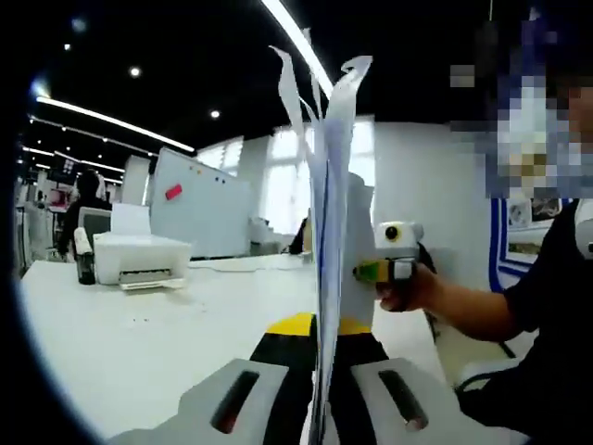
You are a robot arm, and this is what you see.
- the spot at pixel [275, 171] depth estimate: 302.2 centimetres
- distance the whiteboard @ [195, 213] to the spot at pixel [458, 344]: 251.8 centimetres
- viewer distance to the spot at pixel [410, 214]: 218.6 centimetres
- depth reading for the whiteboard @ [195, 213]: 105.9 centimetres
- nearer item, the spot at pixel [260, 148] vs the spot at pixel [375, 319]: the spot at pixel [375, 319]
